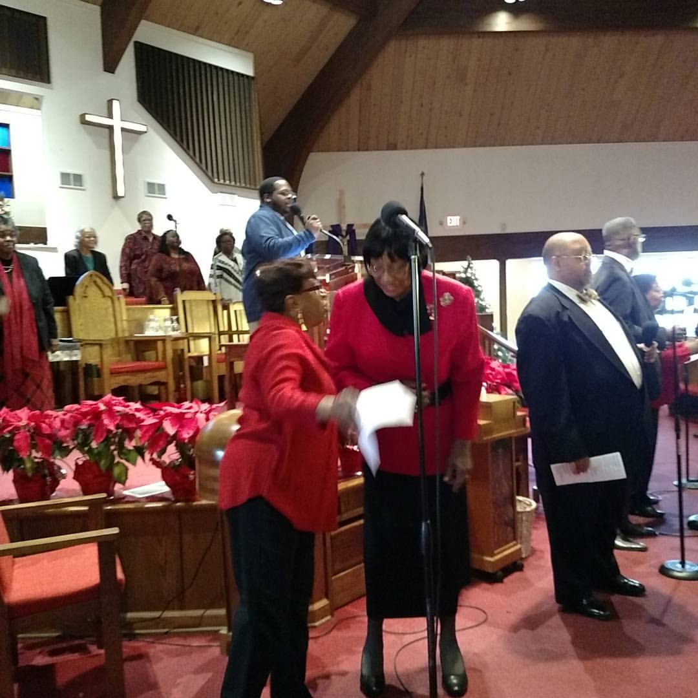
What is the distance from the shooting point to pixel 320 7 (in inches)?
304

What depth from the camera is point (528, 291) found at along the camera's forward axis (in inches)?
402

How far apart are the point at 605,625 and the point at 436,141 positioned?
27.5 feet

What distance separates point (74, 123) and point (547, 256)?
5742mm

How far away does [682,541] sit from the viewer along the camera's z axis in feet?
8.69

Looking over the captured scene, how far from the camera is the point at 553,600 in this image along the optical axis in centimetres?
255

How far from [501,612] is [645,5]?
8.36m

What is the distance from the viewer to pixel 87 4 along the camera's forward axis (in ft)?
22.4

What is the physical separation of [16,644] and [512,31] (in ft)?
27.4

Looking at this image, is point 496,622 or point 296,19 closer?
point 496,622

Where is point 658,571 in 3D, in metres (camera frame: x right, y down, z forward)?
(1.21, 0.87, 2.77)

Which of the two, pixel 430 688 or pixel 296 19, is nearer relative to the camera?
pixel 430 688

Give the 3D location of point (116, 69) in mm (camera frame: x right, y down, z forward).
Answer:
(-2312, -2782, 7035)

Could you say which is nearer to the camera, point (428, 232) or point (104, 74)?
point (104, 74)

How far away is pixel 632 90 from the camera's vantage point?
9266 millimetres

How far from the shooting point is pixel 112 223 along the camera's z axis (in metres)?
7.09

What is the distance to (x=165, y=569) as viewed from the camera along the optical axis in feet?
8.19

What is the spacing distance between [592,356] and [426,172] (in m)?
7.98

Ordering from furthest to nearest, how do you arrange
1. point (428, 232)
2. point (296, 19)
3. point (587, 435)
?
1. point (428, 232)
2. point (296, 19)
3. point (587, 435)

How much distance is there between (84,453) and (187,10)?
6.29 meters

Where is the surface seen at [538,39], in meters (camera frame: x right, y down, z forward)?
(2.30, -3.75, 8.56)

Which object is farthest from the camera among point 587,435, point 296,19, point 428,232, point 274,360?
point 428,232

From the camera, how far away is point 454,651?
6.45 ft
